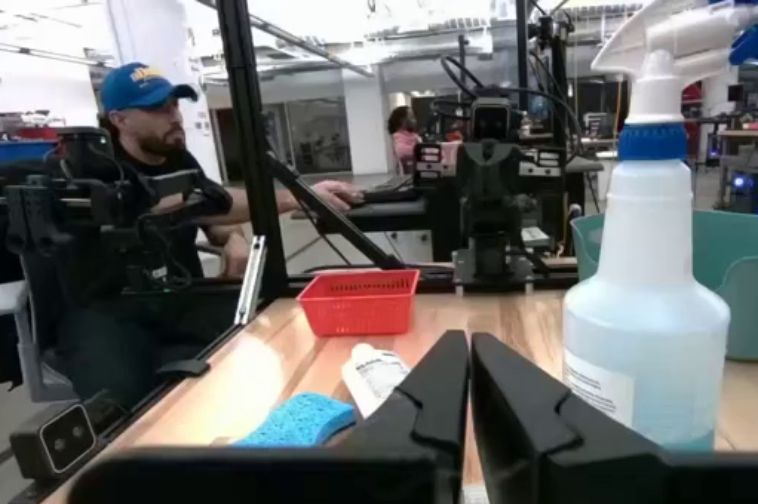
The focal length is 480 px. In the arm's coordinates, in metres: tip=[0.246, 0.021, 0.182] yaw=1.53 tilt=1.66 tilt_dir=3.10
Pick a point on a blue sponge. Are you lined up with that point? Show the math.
Blue sponge: at (301, 423)
Where the gripper would land if lowered straight down: below the image
Error right in the image ≈ -0.130 m
Error up in the image ≈ 0.267 m
Image right, in the arm's axes = (cos(yaw), sin(yaw)) = (cos(1.53), sin(1.53)) = (0.041, 0.999)
Image up, in the arm's axes = (-sin(yaw), cos(yaw)) = (-0.999, 0.041)
Move = error right × image right + error up × image up = -0.130 × (0.041, 0.999) + 0.267 × (-0.999, 0.041) = (-0.272, -0.119) m
Target = tip + move = (0.246, 0.021) + (-0.272, -0.119) = (-0.026, -0.098) m
Length of the move = √((-0.272)² + (-0.119)²) = 0.297 m
Lined up (within 0.02 m)? 0.297 ≥ 0.02, so no
